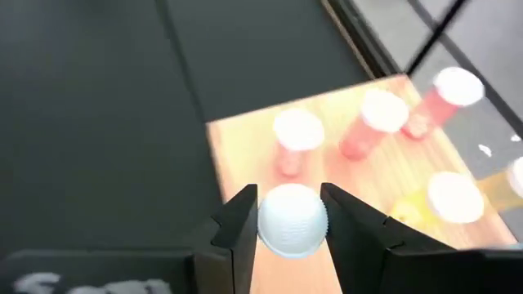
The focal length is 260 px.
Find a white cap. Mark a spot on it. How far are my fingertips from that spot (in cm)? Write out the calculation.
Where the fingertips would meet: at (288, 193), depth ≈ 10.9 cm
White cap: at (291, 212), depth ≈ 9.3 cm
Forward = object depth - fingertip depth = 9.3 - 10.9 = -1.6 cm
Right of the fingertips ≈ 0.0 cm
Down from the fingertips ≈ 0.4 cm
Total distance = √(forward² + right² + down²) = √((-1.6)² + 0.0² + 0.4²) = 1.6 cm
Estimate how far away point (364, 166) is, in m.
0.22
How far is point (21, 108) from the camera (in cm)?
29.4
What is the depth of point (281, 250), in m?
0.09
